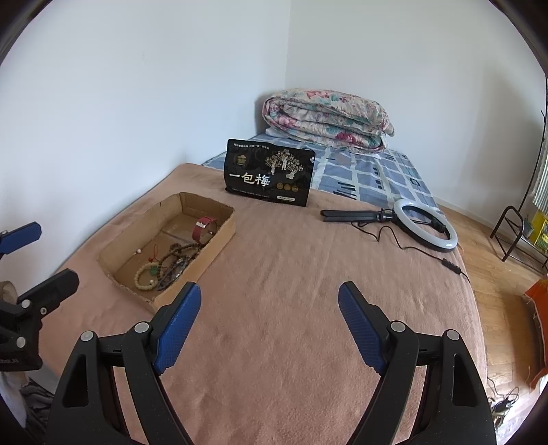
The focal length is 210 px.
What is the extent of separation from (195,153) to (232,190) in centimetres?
31.7

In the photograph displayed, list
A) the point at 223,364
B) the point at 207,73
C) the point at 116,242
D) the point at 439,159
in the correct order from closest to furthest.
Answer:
the point at 223,364 → the point at 116,242 → the point at 207,73 → the point at 439,159

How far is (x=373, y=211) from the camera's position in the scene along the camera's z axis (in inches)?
20.85

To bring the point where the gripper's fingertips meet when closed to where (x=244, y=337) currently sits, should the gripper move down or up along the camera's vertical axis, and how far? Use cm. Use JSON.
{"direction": "down", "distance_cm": 12.6}

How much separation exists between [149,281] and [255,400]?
0.267 m

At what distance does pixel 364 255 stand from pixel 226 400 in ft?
1.269

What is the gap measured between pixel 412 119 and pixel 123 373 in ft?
6.208

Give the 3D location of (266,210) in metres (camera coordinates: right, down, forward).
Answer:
(-0.007, -0.045, 0.542)

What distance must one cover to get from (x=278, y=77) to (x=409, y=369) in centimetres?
160.3

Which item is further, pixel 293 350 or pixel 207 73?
pixel 207 73

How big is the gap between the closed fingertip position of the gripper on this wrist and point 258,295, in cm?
22.8

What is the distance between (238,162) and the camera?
21.39 inches

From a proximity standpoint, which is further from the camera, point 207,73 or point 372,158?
point 372,158

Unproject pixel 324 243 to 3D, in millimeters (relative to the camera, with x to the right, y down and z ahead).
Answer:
(122, 34, 457)

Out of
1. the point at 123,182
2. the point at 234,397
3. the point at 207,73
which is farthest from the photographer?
the point at 207,73

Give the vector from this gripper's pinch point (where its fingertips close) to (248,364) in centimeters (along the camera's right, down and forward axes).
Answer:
(-3.0, 15.3, 11.9)

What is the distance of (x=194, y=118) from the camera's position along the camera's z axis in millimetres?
682

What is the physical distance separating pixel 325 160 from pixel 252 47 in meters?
0.736

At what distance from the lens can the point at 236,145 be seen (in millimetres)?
528

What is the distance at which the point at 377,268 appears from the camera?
1.319ft

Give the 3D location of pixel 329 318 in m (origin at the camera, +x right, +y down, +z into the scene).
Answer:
(0.097, 0.147, 0.312)

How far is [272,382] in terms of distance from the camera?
0.228 m

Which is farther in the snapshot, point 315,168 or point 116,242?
point 315,168

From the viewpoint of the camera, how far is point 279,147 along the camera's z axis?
502 millimetres

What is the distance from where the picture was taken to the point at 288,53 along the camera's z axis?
46.90 inches

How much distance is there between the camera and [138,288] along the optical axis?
1.022 ft

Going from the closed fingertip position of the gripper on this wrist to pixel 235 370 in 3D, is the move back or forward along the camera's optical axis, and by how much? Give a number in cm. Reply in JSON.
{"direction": "forward", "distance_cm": 11.0}
